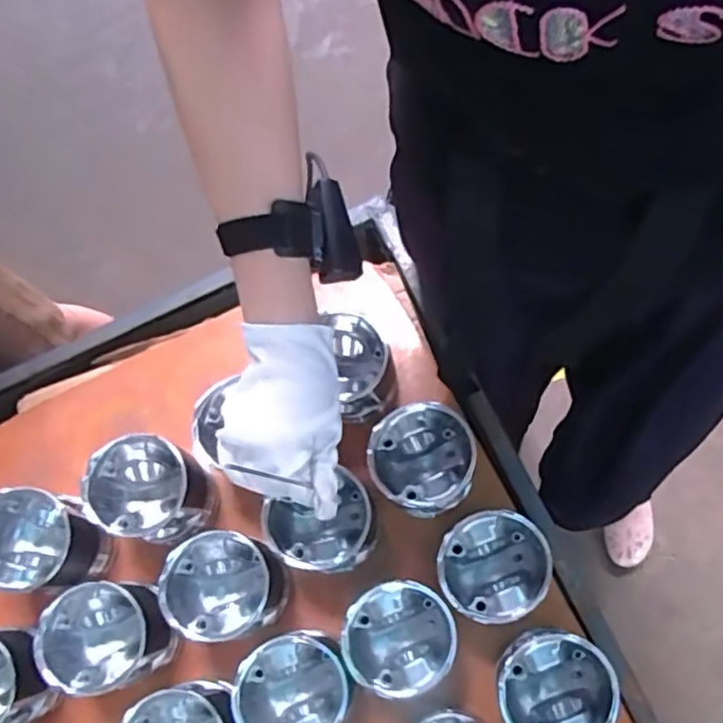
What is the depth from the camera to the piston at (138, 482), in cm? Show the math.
Opposite edges: (80, 491), (212, 491)
True size parallel to the image plane: about 12.5 cm
Size in the image = 212 - 80 = 132 px
Focal length: about 650 px
Distance = focal length * true size / size in the image = 650 * 12.5 / 132 = 61.6 cm
